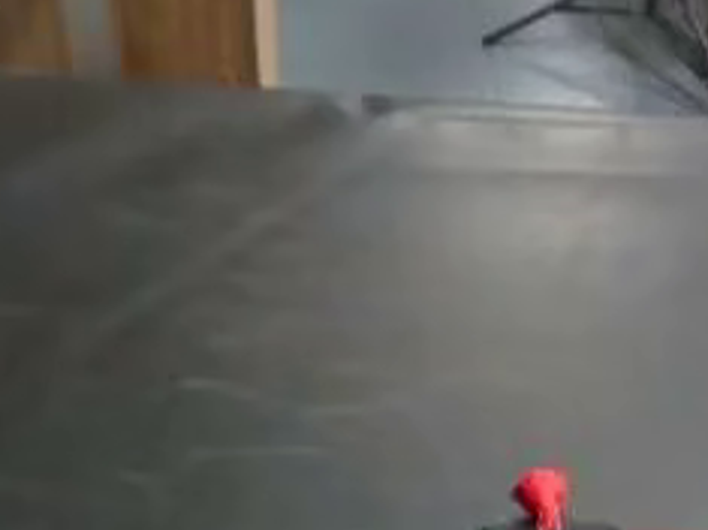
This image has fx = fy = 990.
Prompt: Give an estimate of the distance between the surface at (658, 359) and the surface at (94, 124).
Response: Roughly 213 millimetres

Prompt: which is nearer, the surface at (658, 359) or the surface at (94, 124)
Response: The surface at (658, 359)

Prompt: Of the surface at (531, 272) and the surface at (55, 130), which sits deeper in the scene?
Response: The surface at (55, 130)

Prompt: How far is it from the surface at (55, 130) over to the surface at (531, 272)?
Response: Roughly 174 millimetres

Prompt: I'd like to know the distance between the surface at (263, 368) and the surface at (576, 438).
Response: Roughly 87 millimetres

Prompt: Estimate how far from the lens the surface at (263, 368) is.
Response: Roughly 275 millimetres

Prompt: Camera-to-surface at (576, 438) range?
Response: Roughly 257 millimetres

